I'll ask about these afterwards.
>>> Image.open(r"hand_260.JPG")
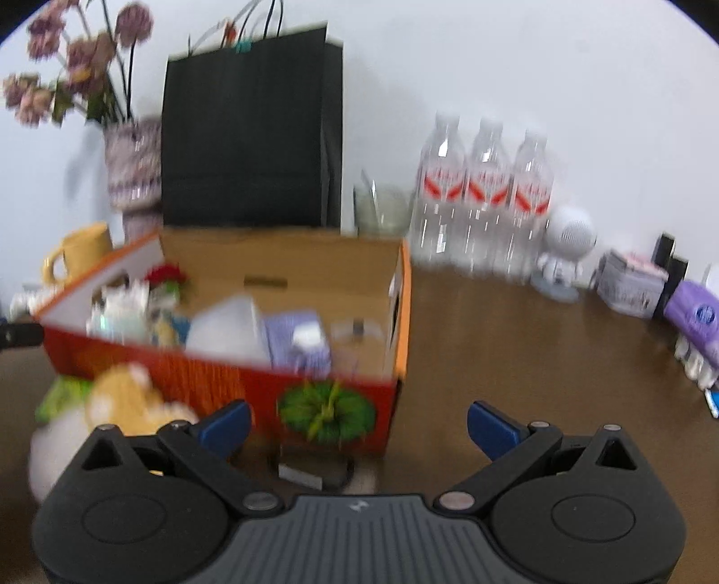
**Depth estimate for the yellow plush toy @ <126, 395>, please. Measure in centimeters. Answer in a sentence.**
In camera coordinates, the yellow plush toy @ <126, 395> has a depth of 15.7 centimetres.

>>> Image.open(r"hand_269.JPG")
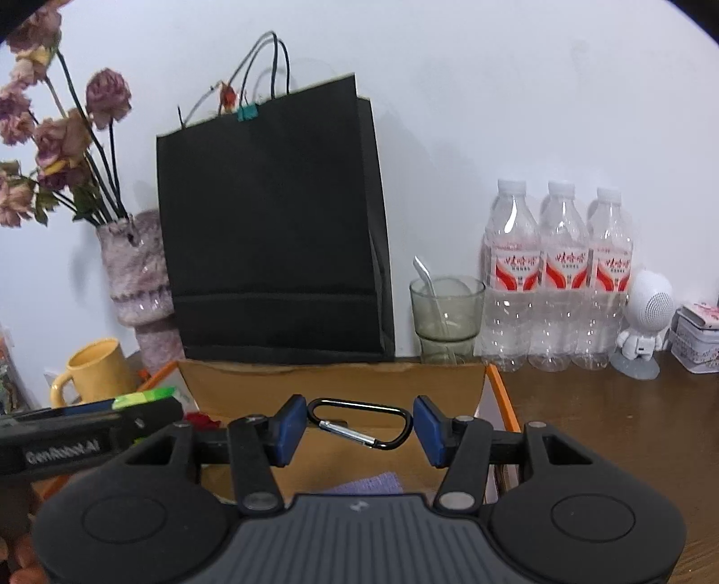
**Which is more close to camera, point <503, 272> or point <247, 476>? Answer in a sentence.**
In the comparison between point <503, 272> and point <247, 476>, the closer to the camera is point <247, 476>.

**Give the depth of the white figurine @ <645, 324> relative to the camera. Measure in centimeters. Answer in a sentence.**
The camera sees the white figurine @ <645, 324> at a depth of 30.1 centimetres.

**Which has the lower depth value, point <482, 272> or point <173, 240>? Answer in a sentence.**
Between point <482, 272> and point <173, 240>, the one more in the foreground is point <173, 240>.

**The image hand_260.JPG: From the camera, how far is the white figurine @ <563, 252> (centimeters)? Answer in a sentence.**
The white figurine @ <563, 252> appears at a camera distance of 40.5 centimetres.

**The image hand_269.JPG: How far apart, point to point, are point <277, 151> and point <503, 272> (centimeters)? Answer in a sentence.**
The real-world distance between point <277, 151> and point <503, 272> is approximately 26.0 centimetres.

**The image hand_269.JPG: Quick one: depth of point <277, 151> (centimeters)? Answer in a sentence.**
Point <277, 151> is at a depth of 27.6 centimetres.

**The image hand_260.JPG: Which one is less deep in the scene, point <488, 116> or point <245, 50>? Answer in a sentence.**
Comparing point <488, 116> with point <245, 50>, the nearer to the camera is point <245, 50>.

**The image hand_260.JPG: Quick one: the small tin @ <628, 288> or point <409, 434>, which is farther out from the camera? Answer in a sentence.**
Of point <409, 434> and the small tin @ <628, 288>, the one with the larger depth is the small tin @ <628, 288>.

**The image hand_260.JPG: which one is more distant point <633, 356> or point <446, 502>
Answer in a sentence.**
Checking point <633, 356> against point <446, 502>, the farther from the camera turns out to be point <633, 356>.

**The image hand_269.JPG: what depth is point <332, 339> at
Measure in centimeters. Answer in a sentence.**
The distance between the lens and point <332, 339> is 33.4 centimetres.

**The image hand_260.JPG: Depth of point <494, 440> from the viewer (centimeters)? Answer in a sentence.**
By my estimate, point <494, 440> is 10.5 centimetres from the camera.

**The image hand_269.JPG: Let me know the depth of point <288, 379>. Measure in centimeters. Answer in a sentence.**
Along the camera's viewing axis, point <288, 379> is 30.8 centimetres out.

